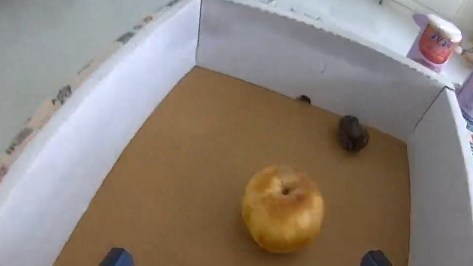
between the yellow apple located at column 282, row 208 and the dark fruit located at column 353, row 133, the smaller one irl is the dark fruit.
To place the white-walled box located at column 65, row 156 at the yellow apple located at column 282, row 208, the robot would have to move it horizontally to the right in the image.
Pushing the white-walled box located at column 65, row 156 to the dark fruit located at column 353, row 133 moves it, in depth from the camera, farther
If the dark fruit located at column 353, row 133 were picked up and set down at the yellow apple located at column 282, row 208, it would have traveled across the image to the left.
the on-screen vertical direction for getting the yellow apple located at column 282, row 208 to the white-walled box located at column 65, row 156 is up
